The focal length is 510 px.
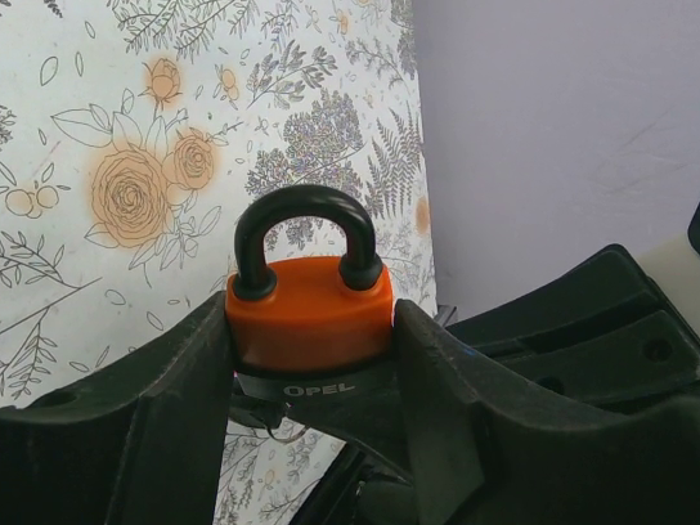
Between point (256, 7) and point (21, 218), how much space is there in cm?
17.9

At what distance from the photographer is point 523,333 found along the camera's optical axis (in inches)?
6.87

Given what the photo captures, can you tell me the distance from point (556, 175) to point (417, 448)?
46.7 centimetres

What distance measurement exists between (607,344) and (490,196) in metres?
0.405

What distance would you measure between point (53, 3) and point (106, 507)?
7.32 inches

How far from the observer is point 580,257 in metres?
0.535

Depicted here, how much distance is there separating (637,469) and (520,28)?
0.517 metres

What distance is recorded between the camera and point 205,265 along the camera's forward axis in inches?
9.90

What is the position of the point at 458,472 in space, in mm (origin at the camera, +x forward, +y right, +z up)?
(78, 16, -32)

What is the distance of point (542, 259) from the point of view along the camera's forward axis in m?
0.552

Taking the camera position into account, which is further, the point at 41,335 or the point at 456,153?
the point at 456,153

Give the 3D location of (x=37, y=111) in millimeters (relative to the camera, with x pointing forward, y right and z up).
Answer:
(171, -111, 54)

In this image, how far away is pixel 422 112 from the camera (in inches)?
21.45

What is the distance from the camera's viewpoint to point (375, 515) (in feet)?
1.268

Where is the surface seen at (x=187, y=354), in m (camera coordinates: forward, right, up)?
(0.096, -0.031, -0.018)

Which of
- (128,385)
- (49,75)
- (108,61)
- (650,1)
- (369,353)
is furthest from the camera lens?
(650,1)

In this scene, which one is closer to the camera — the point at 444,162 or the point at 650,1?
the point at 650,1

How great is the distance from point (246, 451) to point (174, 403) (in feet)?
0.750

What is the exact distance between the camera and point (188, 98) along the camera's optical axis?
0.235 m

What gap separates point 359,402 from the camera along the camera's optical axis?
0.166 m

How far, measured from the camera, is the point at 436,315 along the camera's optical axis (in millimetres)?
615

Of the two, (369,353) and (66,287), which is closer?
(369,353)

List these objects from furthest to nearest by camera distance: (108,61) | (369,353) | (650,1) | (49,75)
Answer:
(650,1) → (108,61) → (49,75) → (369,353)
